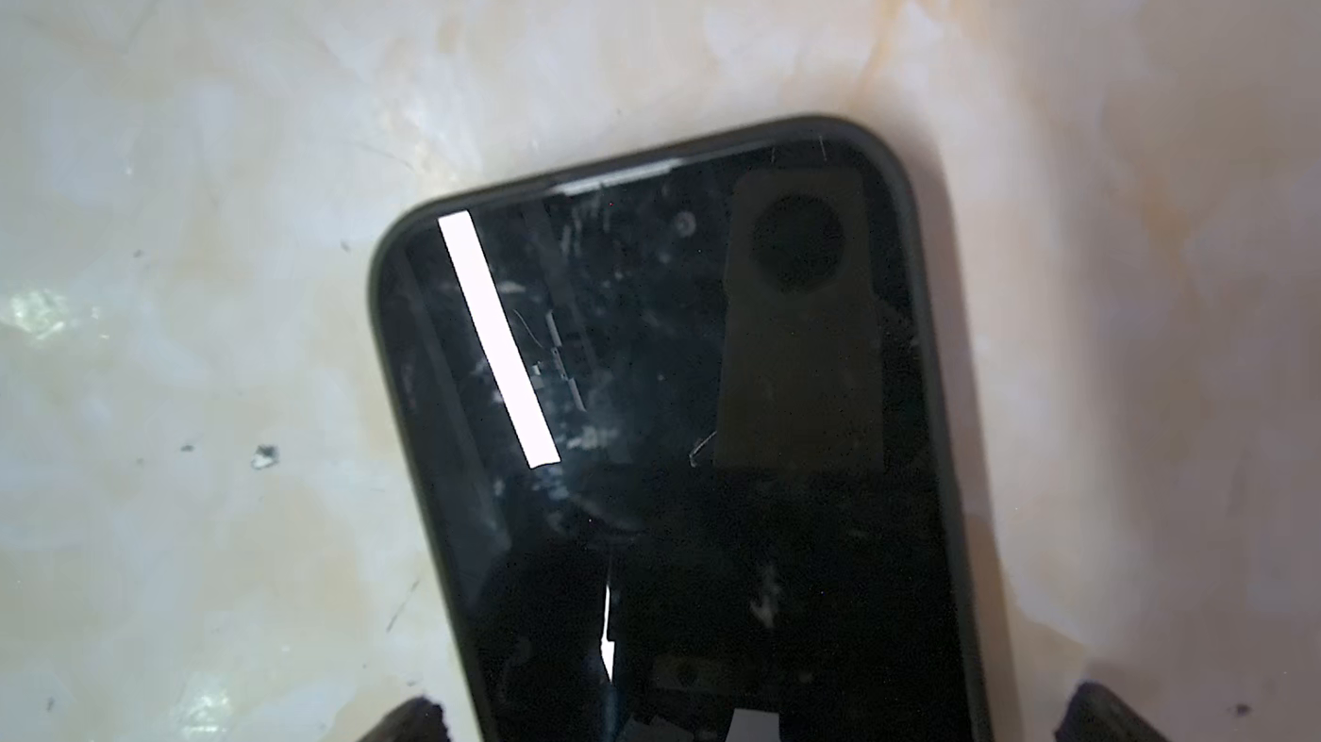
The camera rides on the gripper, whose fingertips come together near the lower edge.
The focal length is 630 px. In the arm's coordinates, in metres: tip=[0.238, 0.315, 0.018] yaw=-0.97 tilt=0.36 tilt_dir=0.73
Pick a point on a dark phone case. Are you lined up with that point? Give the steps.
Dark phone case: pixel (711, 146)
Where the gripper would land: (743, 720)
Offset right in the picture ≈ -0.003 m
Offset up in the picture ≈ 0.077 m
Picture right, in the arm's axes = (cos(yaw), sin(yaw)) = (cos(-0.97), sin(-0.97)) = (0.565, -0.825)
Picture up, in the arm's axes = (-sin(yaw), cos(yaw)) = (0.825, 0.565)
Move = offset right × picture right + offset up × picture up = -0.003 × (0.565, -0.825) + 0.077 × (0.825, 0.565) = (0.062, 0.046) m
Target = tip + move = (0.238, 0.315) + (0.062, 0.046) = (0.300, 0.361) m
Distance to move = √(0.062² + 0.046²) = 0.077 m
Lined up (within 0.02 m)? 0.077 ≥ 0.02, so no
